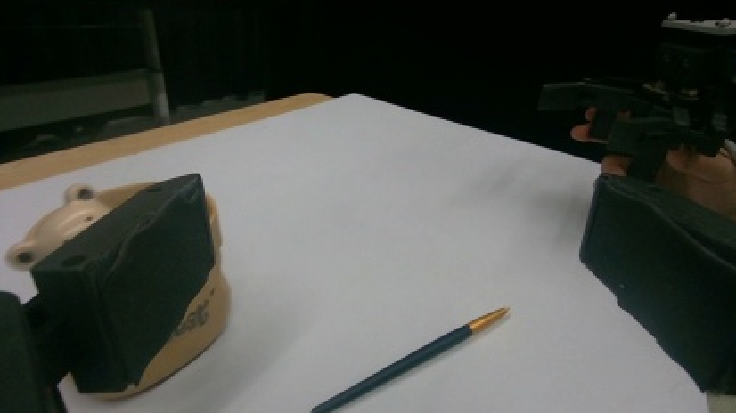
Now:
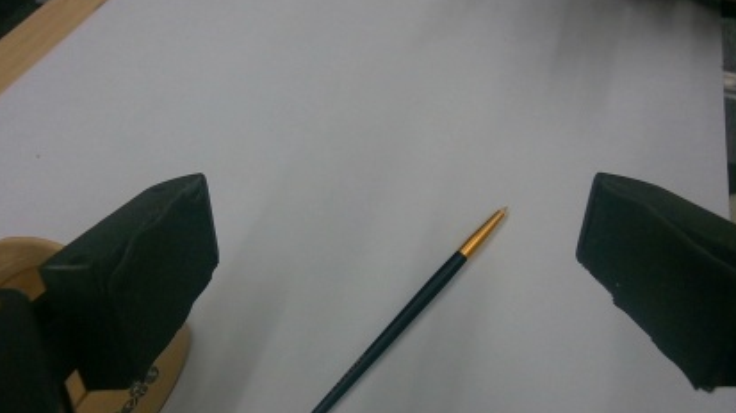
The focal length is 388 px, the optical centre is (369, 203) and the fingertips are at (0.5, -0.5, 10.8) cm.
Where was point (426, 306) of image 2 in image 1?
[434, 357]
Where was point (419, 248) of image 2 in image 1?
[433, 317]
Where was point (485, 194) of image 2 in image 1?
[492, 297]
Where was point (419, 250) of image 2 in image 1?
[433, 318]
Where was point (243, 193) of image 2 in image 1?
[291, 253]
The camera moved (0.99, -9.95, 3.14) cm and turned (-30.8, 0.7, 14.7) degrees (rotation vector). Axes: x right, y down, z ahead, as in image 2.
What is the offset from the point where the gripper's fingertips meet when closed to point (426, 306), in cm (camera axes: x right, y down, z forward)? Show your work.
Match in image 1: (434, 357)
Lens distortion: small
Without the rotation = (434, 357) rotated by (30.8, -0.7, -14.7) degrees = (435, 123)
Shift in y = 123 - 306 = -183 px
Pixels from centre = 123 - 203 = -80 px
Depth = (focal length * move down - pixels from centre * move ahead) / shift = (388 * (-9.95) - (-80) * 3.14) / (-183) = (-3860.6 - (-251.2)) / (-183) = -3609.4 / (-183) = 19.7 cm
Right of the camera = (x - centre x) * depth / focal length = (426 - 369) * 19.7 / 388 = 2.9 cm
Down from the camera = (y - centre y) * depth / focal length = (306 - 203) * 19.7 / 388 = 5.2 cm
Offset = (right, down, depth) - fingertips = (2.9, 5.2, 19.7) - (0.5, -0.5, 10.8) = (2.4, 5.7, 8.9) cm
Between the fingers? no
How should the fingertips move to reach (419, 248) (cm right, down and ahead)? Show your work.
Match in image 1: (433, 317)
Lens distortion: small
Without the rotation = (433, 317) rotated by (30.8, -0.7, -14.7) degrees = (428, 86)
Shift in y = 86 - 248 = -162 px
Pixels from centre = 86 - 203 = -117 px
Depth = (focal length * move down - pixels from centre * move ahead) / shift = (388 * (-9.95) - (-117) * 3.14) / (-162) = (-3860.6 - (-367.38)) / (-162) = -3493.22 / (-162) = 21.6 cm
Right of the camera = (x - centre x) * depth / focal length = (419 - 369) * 21.6 / 388 = 2.8 cm
Down from the camera = (y - centre y) * depth / focal length = (248 - 203) * 21.6 / 388 = 2.5 cm
Offset = (right, down, depth) - fingertips = (2.8, 2.5, 21.6) - (0.5, -0.5, 10.8) = (2.3, 3.0, 10.8) cm
Between the fingers? no
